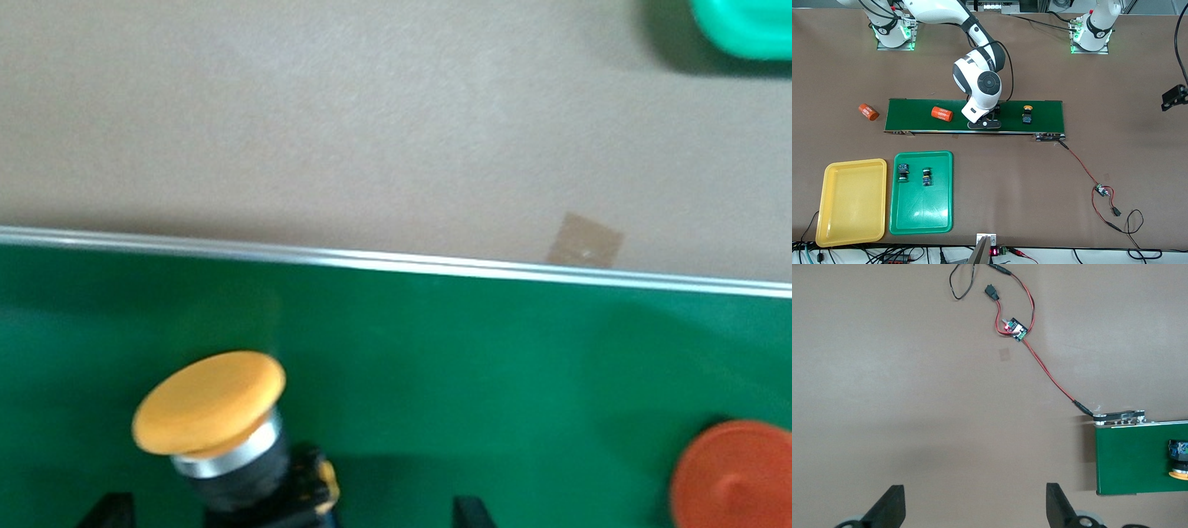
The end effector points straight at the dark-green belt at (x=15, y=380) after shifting eight centimetres to the left and four centimetres up.
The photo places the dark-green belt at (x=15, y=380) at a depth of fifteen centimetres.
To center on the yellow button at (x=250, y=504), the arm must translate left.
